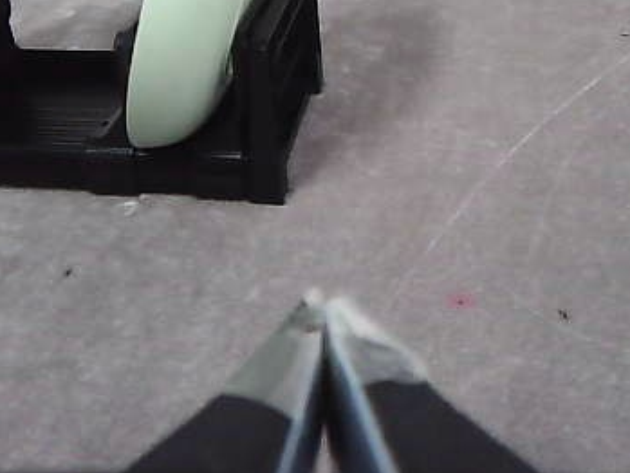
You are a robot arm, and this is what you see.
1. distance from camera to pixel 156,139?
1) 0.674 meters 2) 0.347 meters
2) 0.347 meters
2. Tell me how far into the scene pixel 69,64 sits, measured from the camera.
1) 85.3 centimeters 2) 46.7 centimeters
2) 46.7 centimeters
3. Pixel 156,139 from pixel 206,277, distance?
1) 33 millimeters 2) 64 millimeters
2) 64 millimeters
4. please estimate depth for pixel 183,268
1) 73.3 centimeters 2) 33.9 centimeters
2) 33.9 centimeters
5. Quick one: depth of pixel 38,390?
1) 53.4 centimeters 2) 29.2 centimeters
2) 29.2 centimeters
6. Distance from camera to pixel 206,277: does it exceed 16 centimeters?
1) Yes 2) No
1) Yes
